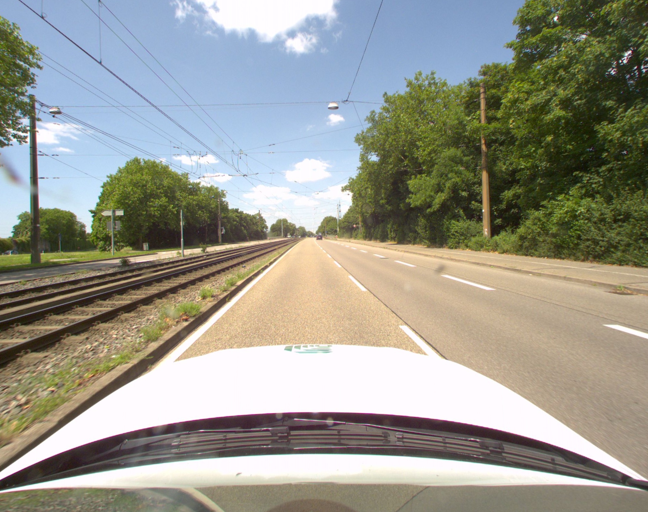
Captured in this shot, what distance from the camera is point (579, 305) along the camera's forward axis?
6.59 m

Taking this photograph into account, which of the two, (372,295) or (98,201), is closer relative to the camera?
(372,295)

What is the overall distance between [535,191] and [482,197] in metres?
6.62

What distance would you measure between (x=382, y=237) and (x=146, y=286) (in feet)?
138

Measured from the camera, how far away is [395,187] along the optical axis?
37.2 m

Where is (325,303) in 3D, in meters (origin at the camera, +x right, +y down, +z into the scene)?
(0.02, 1.04, 6.75)

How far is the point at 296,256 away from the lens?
21.1m

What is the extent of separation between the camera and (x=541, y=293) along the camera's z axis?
7904 mm

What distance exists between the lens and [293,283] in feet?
30.4

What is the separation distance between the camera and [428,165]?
30.4m

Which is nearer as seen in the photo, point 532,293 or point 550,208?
point 532,293

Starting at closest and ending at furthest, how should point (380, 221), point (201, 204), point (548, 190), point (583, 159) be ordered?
point (583, 159) < point (548, 190) < point (380, 221) < point (201, 204)

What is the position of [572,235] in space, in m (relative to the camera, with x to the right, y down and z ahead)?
(11.14, -0.96, 14.07)

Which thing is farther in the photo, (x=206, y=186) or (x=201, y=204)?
(x=206, y=186)

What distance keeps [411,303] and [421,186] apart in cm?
2193

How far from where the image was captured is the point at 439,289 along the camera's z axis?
8.36 meters

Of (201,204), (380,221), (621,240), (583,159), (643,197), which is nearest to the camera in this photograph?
(643,197)

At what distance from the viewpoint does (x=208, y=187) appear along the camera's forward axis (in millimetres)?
68944

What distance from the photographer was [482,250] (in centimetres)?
2100

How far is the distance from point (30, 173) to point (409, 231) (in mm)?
34354

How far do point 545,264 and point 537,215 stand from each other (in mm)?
4236

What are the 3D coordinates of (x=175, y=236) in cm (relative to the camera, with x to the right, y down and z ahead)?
(-3098, -401, 5918)

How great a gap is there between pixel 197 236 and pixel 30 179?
49705mm
